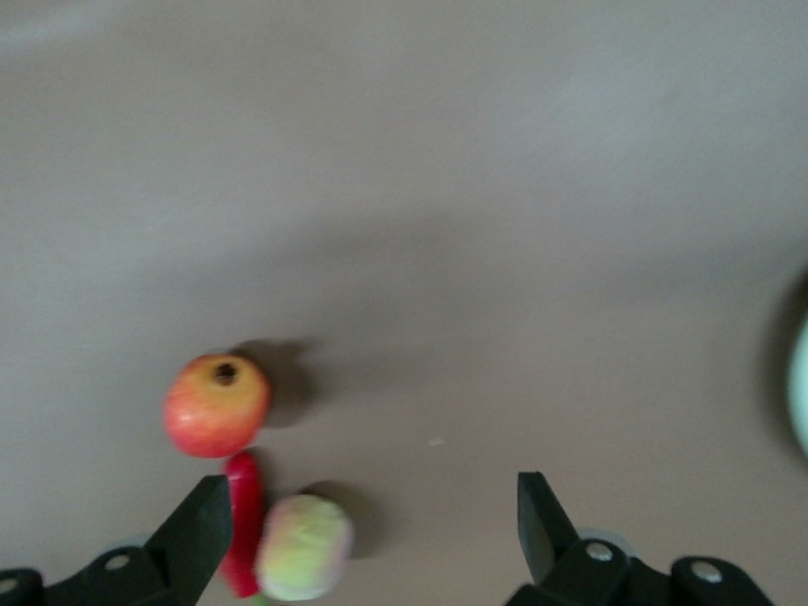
If this photo were cropped to just its right half, would most of the red chili near (244, 504) survive the crop?
Options: no | yes
Answer: no
Moving your eyes upward from the bottom of the picture, which do you hit first: the pomegranate or the red chili near (244, 504)?
Options: the red chili | the pomegranate
Answer: the red chili
For the pomegranate to come late in a sideways sweep across the picture, which side should the sweep start on, left or right?
Options: left | right
Answer: right
